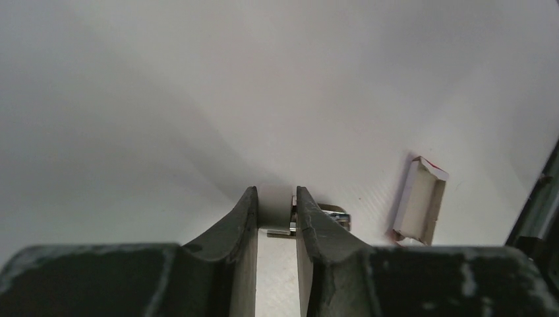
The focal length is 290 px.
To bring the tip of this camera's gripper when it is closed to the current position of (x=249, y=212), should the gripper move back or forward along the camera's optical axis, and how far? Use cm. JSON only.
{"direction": "back", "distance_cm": 4.2}

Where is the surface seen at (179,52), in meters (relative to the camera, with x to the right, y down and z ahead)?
(-0.067, -0.071, 0.186)

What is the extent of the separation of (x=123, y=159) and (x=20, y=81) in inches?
2.53

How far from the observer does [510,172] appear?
1.054 ft

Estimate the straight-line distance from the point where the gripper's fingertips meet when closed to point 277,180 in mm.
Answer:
55

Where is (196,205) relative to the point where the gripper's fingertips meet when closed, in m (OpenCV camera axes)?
(-0.052, 0.010, 0.030)

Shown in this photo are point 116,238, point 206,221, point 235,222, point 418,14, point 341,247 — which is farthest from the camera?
point 418,14

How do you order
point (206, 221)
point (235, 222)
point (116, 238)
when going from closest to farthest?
1. point (235, 222)
2. point (116, 238)
3. point (206, 221)

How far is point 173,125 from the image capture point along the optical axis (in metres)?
0.179

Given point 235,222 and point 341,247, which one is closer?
point 341,247

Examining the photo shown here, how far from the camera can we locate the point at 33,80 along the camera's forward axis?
0.500 feet

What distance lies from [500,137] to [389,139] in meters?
0.170

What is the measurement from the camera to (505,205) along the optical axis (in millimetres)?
310

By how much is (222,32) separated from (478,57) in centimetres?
29.6

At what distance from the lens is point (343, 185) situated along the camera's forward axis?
0.226 m

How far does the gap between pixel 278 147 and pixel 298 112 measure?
1.30 inches

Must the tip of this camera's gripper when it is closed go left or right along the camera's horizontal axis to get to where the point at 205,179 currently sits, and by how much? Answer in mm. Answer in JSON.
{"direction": "left", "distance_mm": 47}

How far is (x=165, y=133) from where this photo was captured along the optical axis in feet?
0.580

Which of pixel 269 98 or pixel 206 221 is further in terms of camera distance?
pixel 269 98

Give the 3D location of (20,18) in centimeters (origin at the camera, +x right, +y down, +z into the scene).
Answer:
(-14.2, -7.7, 15.4)

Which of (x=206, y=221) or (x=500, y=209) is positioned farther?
(x=500, y=209)

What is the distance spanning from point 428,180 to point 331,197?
10.5cm

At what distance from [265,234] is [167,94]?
11.2 cm

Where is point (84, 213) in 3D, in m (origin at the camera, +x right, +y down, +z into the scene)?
(-0.109, 0.029, 0.155)

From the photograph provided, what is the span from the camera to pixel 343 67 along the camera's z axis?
0.789 feet

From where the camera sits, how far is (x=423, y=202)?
258 mm

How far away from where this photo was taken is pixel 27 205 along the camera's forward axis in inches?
5.71
